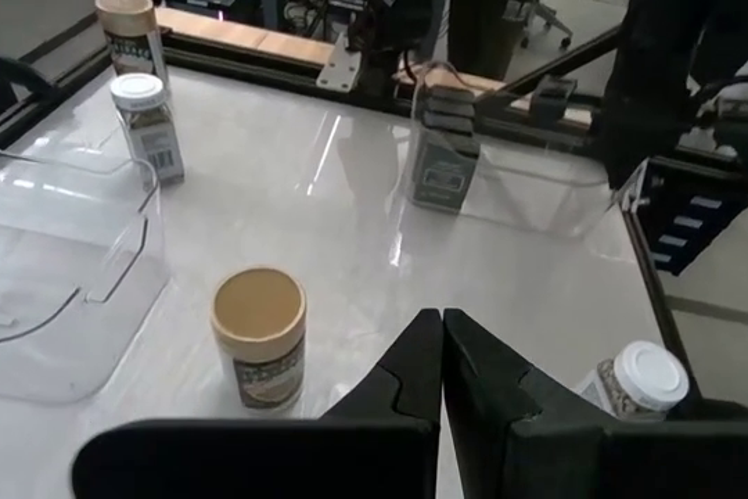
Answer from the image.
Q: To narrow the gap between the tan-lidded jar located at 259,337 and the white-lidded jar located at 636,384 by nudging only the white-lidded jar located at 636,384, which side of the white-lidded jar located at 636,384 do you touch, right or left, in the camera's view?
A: right
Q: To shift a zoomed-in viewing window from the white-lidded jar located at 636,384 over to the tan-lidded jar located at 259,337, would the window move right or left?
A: left
